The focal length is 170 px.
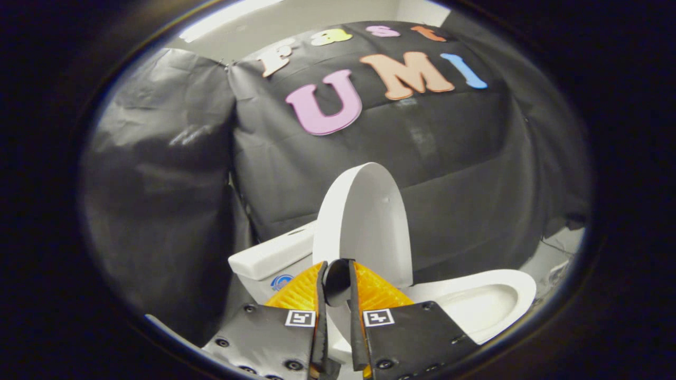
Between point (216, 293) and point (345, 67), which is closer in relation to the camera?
point (216, 293)

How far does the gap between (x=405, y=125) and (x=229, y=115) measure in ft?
2.508

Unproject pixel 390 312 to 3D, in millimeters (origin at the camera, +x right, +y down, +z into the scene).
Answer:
(23, 65, 65)

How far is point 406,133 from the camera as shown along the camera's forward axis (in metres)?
0.543

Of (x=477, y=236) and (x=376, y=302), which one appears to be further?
(x=477, y=236)

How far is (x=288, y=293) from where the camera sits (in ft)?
0.290

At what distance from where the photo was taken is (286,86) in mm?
595

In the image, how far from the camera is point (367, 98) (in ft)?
1.776

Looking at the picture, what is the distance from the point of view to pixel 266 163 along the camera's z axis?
0.661 m

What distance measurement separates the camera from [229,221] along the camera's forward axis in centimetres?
54.1

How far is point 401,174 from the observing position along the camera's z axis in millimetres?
570

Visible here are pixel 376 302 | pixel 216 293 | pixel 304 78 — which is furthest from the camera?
pixel 304 78

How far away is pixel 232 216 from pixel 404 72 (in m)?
0.935

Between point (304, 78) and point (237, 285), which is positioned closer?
point (237, 285)

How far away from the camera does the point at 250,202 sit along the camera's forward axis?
0.667m

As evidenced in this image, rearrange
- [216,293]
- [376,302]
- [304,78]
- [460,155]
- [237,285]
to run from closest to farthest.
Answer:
1. [376,302]
2. [216,293]
3. [237,285]
4. [460,155]
5. [304,78]

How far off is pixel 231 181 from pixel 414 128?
76.6 centimetres

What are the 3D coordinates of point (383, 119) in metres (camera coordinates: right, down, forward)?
(0.147, -0.320, 0.550)

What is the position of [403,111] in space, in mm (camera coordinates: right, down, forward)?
(218, -354, 525)

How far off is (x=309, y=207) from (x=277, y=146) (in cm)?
31.8

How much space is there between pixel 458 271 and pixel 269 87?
1.290 metres

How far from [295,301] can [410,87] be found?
28.91 inches

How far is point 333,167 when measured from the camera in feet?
2.055
